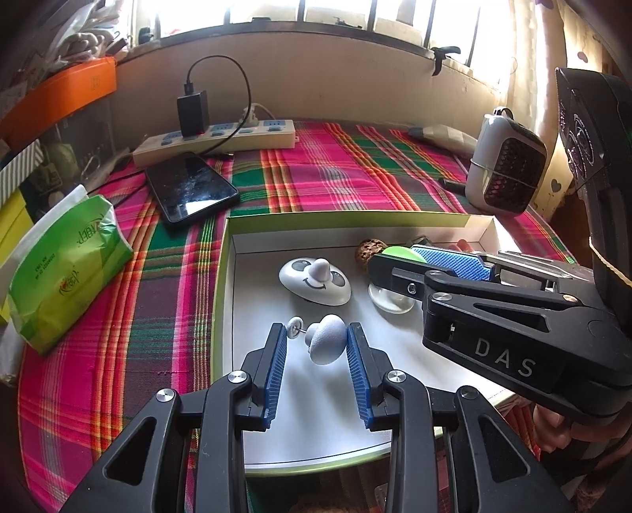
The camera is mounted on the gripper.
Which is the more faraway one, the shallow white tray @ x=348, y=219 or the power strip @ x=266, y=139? power strip
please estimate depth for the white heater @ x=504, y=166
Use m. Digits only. 0.208
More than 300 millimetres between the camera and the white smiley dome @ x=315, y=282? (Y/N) N
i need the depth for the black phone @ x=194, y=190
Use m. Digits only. 0.218
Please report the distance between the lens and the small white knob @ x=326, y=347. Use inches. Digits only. 4.3
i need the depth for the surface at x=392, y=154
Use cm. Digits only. 34.9
